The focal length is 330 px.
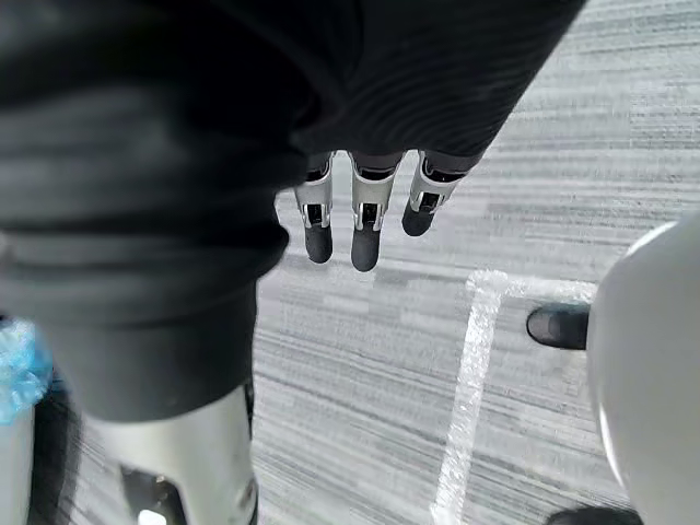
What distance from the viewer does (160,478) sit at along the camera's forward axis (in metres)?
0.062

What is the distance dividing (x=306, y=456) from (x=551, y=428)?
1.411ft

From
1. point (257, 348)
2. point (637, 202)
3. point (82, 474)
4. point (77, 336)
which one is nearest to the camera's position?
point (77, 336)

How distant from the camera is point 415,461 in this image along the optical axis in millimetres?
550

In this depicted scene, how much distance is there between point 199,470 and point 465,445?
1.813ft

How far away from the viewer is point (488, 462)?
50.0cm

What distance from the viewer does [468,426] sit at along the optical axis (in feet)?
1.700

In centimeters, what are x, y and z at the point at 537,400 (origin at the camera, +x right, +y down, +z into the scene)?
(28.7, 18.0, 48.1)

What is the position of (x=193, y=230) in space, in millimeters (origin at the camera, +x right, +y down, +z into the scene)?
(-22, -7, 50)

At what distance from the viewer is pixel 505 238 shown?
0.525 m

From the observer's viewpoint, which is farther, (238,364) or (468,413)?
(468,413)

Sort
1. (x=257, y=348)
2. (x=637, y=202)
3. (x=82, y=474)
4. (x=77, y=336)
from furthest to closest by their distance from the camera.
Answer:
(x=82, y=474), (x=257, y=348), (x=637, y=202), (x=77, y=336)

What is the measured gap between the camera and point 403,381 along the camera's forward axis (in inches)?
22.63

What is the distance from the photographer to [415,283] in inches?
22.97

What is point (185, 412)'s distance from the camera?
6.1cm

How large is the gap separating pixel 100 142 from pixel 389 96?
0.174ft

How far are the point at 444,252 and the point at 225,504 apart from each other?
0.543 meters

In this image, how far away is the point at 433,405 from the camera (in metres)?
0.546

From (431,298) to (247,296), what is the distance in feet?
1.748

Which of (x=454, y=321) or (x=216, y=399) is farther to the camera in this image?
(x=454, y=321)

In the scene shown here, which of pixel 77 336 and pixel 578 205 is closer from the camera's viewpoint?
pixel 77 336

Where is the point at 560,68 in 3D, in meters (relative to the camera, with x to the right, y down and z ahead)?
(0.350, -0.332, 0.520)

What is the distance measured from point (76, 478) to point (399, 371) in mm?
1064
